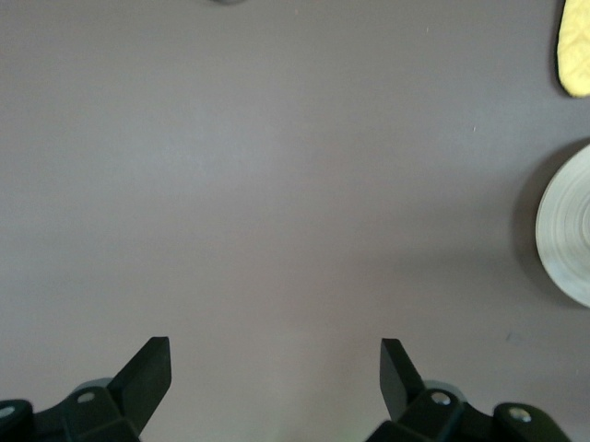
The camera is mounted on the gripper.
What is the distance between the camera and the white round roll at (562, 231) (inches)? Roughly 23.1 inches.
